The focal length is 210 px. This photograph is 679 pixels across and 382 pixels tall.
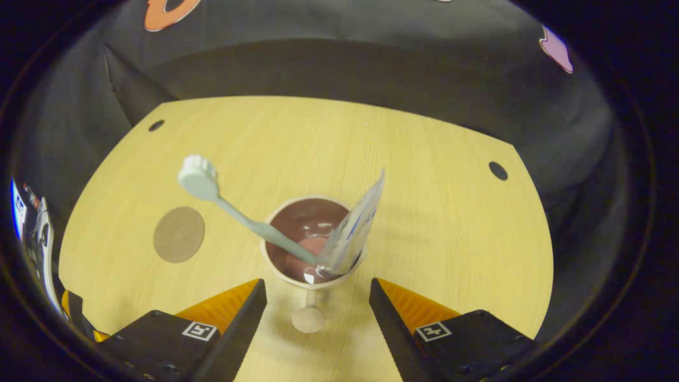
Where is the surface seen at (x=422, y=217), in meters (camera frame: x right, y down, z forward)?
(0.117, 0.041, 0.267)

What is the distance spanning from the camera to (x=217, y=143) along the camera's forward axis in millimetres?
330

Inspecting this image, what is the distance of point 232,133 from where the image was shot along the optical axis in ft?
1.139

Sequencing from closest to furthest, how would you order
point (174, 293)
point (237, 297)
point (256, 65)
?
point (237, 297)
point (174, 293)
point (256, 65)

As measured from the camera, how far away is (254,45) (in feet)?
0.964

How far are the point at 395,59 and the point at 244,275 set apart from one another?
46.1 centimetres

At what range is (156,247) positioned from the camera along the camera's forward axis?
0.200 metres

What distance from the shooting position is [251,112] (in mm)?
391

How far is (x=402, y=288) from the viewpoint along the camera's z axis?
125 mm

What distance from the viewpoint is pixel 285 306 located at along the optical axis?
7.40 inches

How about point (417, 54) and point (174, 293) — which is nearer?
point (174, 293)

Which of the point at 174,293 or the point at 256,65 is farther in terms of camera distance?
the point at 256,65

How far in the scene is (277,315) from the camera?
180mm

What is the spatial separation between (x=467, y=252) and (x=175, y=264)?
1.333 ft

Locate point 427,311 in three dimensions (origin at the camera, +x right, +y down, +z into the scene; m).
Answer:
(0.053, 0.077, 0.091)

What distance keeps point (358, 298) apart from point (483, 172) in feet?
1.126

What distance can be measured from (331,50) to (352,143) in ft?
0.722

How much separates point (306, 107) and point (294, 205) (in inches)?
12.95

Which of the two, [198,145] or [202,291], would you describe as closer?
[202,291]

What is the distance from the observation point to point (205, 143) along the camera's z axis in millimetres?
329

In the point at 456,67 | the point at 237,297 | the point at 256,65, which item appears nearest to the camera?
the point at 237,297

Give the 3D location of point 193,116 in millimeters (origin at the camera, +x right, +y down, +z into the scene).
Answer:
(-359, -219, 387)
